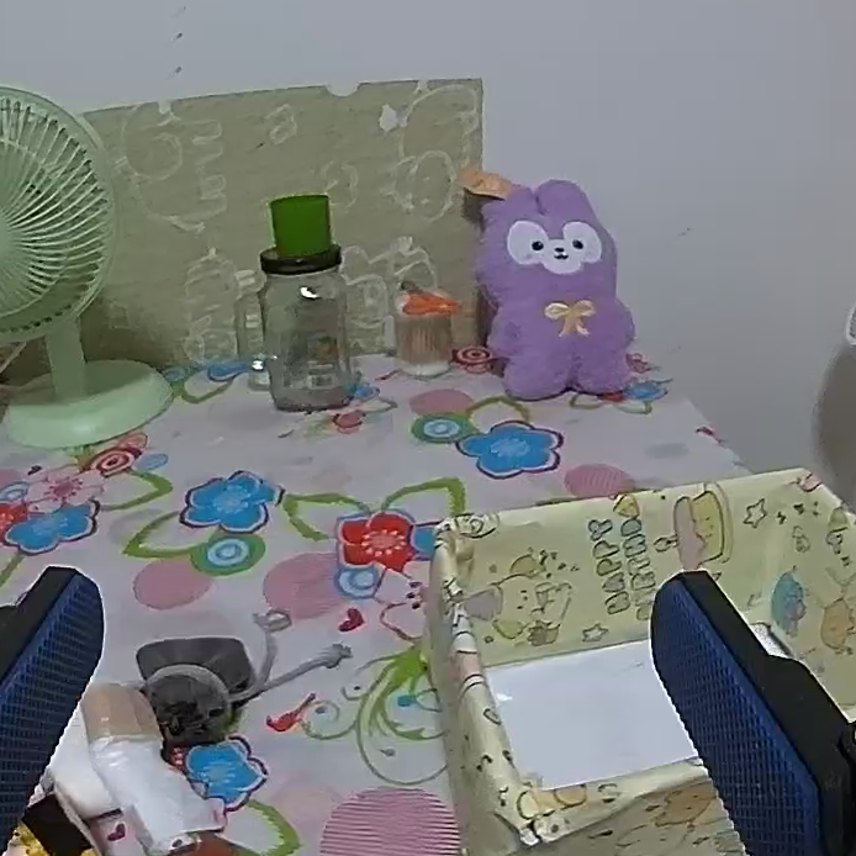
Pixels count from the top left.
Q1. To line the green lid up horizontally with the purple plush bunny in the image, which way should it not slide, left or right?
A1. left

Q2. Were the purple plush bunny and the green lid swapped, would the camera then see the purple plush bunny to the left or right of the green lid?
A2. left

